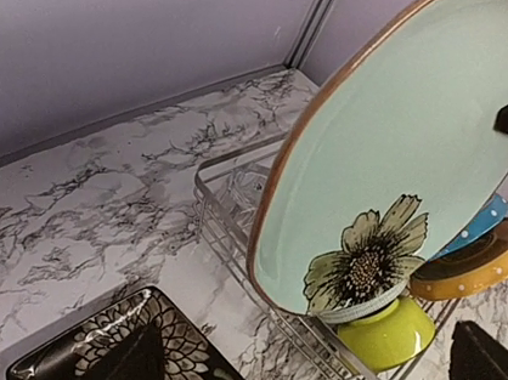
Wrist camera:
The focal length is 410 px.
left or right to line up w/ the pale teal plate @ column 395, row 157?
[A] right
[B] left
A
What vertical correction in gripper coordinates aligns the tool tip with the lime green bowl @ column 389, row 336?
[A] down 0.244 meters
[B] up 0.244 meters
A
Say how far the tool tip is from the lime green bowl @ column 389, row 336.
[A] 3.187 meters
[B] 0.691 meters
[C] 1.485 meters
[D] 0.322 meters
D
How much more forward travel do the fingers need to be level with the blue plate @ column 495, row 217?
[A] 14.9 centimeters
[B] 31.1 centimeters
B
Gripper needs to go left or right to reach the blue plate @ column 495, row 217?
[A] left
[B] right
B
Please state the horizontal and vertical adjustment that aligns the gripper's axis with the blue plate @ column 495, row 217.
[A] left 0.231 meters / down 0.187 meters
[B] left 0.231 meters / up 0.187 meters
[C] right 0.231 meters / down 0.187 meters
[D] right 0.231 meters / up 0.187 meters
C
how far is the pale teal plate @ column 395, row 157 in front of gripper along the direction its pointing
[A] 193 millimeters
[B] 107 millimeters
B
